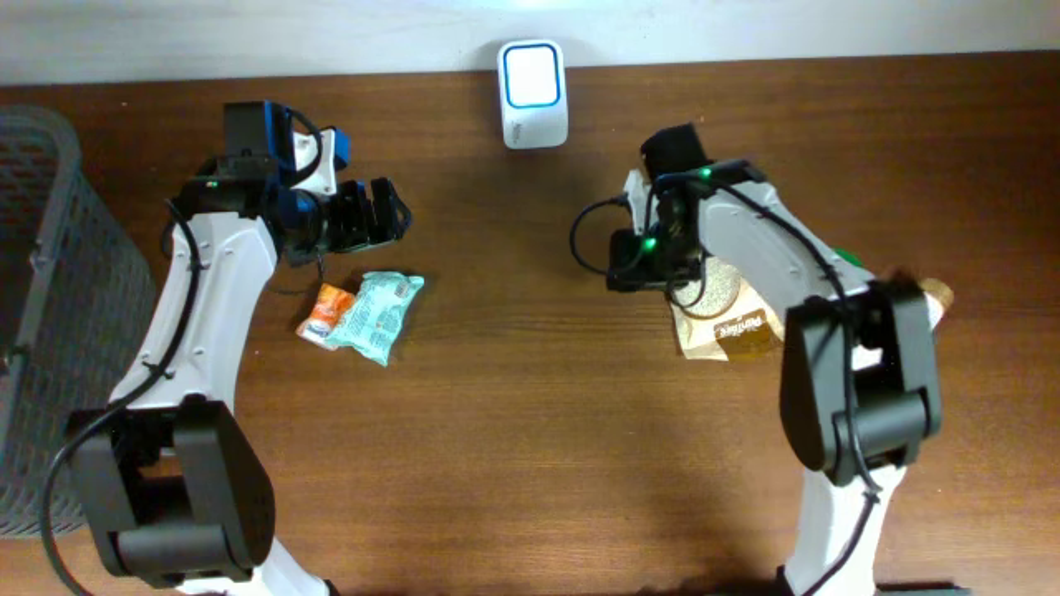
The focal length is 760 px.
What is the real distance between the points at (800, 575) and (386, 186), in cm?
53.7
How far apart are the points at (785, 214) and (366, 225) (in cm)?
39.5
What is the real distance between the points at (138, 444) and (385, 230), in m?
0.345
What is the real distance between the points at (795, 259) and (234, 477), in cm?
41.7
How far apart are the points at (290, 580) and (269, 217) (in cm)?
29.4
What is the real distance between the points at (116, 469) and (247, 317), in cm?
14.7
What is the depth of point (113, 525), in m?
0.458
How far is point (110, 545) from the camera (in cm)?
46.3
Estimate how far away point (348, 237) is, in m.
0.760
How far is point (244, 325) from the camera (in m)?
0.550
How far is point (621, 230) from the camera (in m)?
0.853
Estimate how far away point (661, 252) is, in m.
0.807
